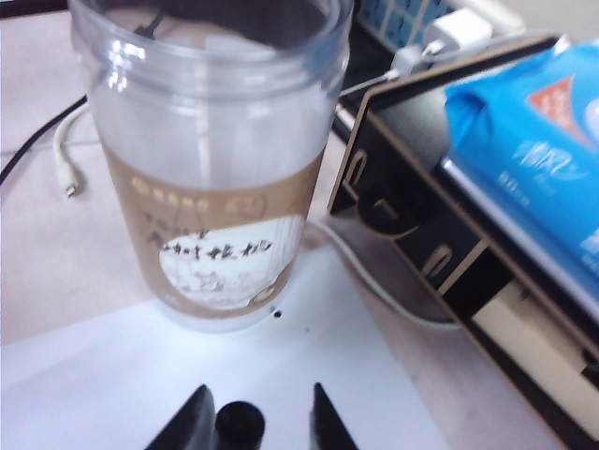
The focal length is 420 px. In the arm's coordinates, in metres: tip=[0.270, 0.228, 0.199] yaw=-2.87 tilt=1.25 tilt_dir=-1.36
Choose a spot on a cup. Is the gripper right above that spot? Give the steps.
Cup: at (212, 94)
Going straight down, the gripper lands at: (251, 429)
Offset right in the image ≈ -0.024 m
Offset up in the image ≈ 0.078 m
Image right, in the arm's axes = (cos(yaw), sin(yaw)) = (cos(-2.87), sin(-2.87)) = (-0.963, -0.268)
Image up, in the arm's axes = (-sin(yaw), cos(yaw)) = (0.268, -0.963)
Move = offset right × image right + offset up × image up = -0.024 × (-0.963, -0.268) + 0.078 × (0.268, -0.963) = (0.044, -0.069) m
Goal = tip + move = (0.270, 0.228) + (0.044, -0.069) = (0.314, 0.159) m
Length of the move = √(0.044² + (-0.069)²) = 0.082 m
Lined up (within 0.02 m)? 0.082 ≥ 0.02, so no
